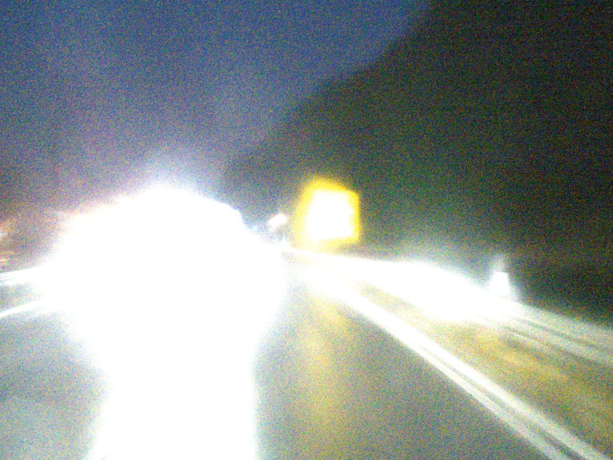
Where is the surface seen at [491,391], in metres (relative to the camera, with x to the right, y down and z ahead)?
(1.89, 1.57, 7.17)

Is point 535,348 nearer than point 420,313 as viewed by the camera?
Yes

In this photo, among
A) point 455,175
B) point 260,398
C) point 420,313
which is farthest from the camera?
point 455,175

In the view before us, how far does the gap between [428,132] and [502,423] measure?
19.7m

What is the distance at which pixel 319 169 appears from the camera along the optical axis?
44891 mm

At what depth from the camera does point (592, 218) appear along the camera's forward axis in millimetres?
15347

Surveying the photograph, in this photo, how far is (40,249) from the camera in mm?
36121

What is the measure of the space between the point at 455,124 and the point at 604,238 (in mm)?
12437

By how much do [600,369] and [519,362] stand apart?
1251 mm

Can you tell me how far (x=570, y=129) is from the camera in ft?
54.5

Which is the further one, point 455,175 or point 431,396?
point 455,175

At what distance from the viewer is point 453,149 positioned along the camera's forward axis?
26.1 metres

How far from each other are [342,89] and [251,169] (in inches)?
293

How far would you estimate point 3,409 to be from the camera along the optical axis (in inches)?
258

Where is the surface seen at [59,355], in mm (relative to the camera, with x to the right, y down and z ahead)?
(-3332, 1609, 9469)

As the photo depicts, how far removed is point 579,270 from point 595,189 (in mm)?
3190

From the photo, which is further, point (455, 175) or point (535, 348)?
point (455, 175)

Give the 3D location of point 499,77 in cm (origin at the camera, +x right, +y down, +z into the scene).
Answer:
(666, -500, 2433)

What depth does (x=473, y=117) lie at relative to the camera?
2307cm

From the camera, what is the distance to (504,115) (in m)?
20.9

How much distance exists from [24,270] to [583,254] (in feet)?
97.5

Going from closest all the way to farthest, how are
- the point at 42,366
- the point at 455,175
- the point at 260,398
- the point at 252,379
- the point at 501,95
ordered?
the point at 260,398, the point at 252,379, the point at 42,366, the point at 501,95, the point at 455,175

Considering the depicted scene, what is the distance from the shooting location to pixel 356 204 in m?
45.0
